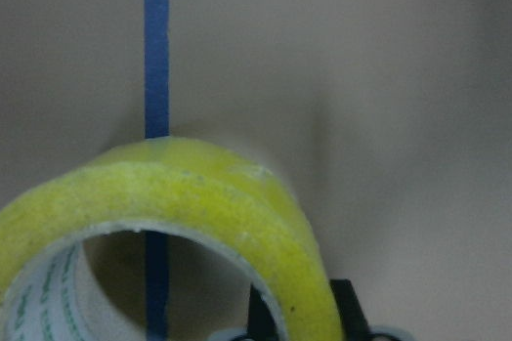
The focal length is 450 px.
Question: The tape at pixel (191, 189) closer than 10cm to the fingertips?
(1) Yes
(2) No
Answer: 1

